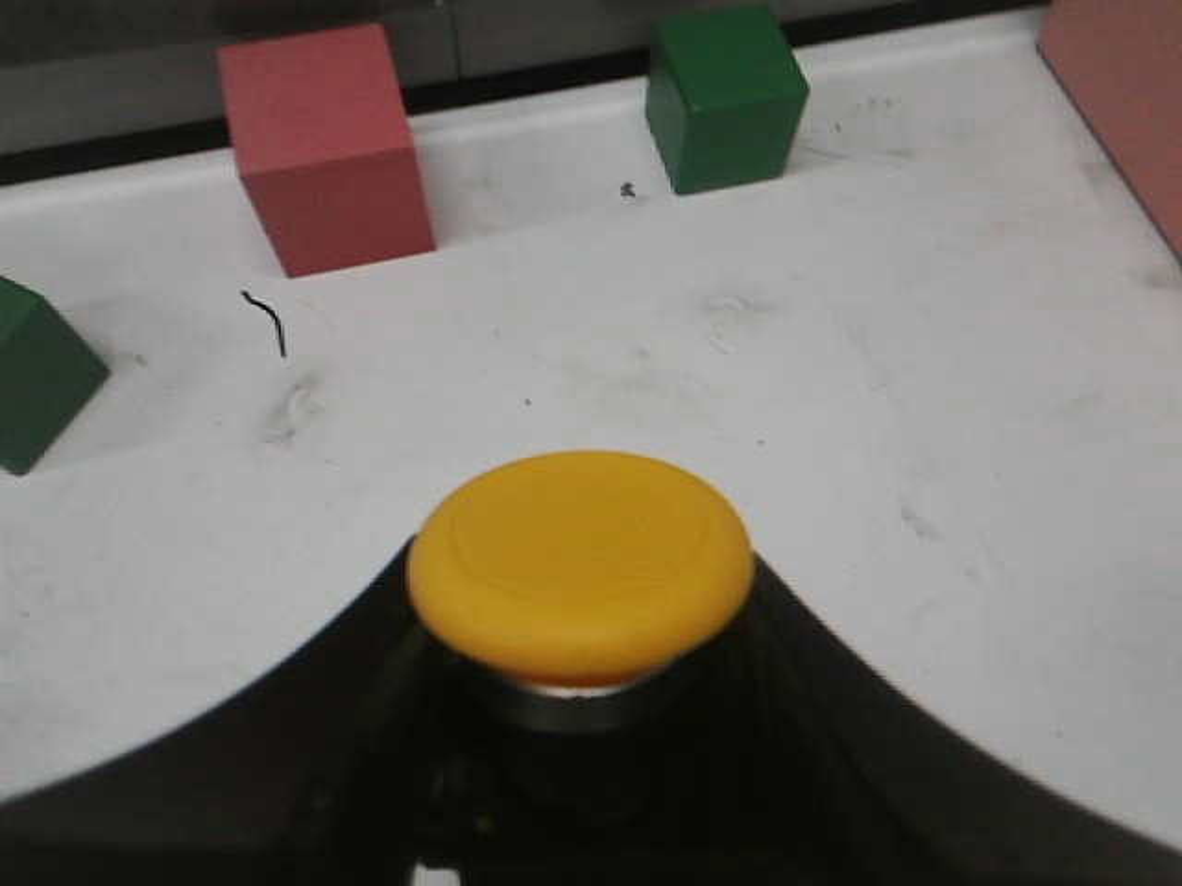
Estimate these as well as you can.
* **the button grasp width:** 0.037 m
